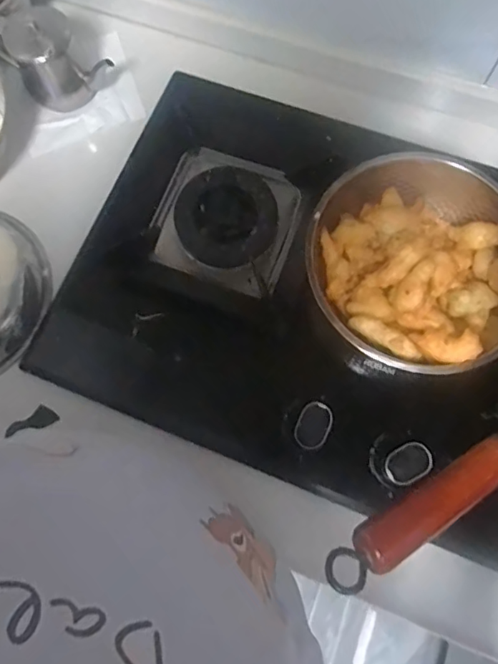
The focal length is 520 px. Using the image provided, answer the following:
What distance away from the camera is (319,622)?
1.291m

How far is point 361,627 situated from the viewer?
4.238ft

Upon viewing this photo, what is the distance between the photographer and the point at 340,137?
2.182 ft

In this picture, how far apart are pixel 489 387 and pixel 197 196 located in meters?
0.388

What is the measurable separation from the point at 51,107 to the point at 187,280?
1.045ft

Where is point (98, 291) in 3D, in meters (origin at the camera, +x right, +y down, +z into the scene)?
(-0.180, -0.051, 0.623)

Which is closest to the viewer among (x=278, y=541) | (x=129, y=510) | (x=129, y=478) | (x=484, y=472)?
(x=129, y=510)

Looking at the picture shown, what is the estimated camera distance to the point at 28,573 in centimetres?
24.7

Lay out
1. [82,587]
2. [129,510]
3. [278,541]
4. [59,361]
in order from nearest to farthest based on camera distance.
[82,587] < [129,510] < [278,541] < [59,361]

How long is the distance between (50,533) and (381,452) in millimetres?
389

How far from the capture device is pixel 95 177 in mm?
669

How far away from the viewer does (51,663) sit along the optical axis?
220mm

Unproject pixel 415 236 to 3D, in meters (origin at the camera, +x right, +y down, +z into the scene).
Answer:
(0.176, -0.102, 0.546)

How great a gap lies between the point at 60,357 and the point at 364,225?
380 mm

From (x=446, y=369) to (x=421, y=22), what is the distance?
0.417 metres

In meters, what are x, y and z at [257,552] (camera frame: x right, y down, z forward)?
(0.006, 0.151, 0.389)

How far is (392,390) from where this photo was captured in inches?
23.01

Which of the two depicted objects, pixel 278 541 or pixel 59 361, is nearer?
pixel 278 541

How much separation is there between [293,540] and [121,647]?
341 mm

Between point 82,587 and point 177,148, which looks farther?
point 177,148

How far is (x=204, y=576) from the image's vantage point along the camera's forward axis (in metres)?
0.310

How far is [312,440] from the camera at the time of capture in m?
0.560

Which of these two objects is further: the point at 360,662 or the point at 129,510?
the point at 360,662
